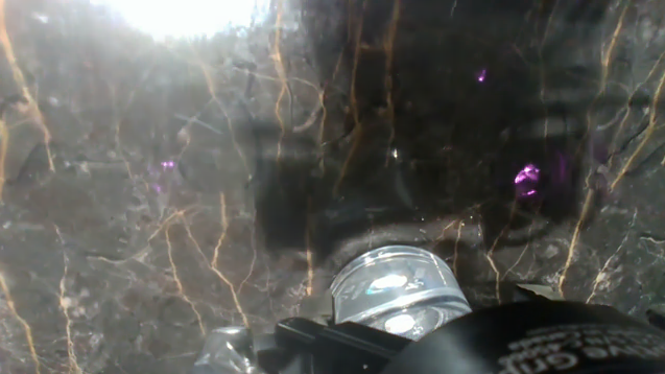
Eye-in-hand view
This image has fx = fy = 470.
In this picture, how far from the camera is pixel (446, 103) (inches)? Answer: approximately 8.4 inches
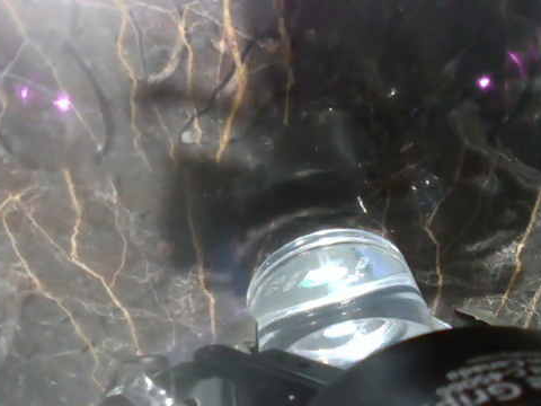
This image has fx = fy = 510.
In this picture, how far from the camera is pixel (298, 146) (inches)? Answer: approximately 7.3 inches
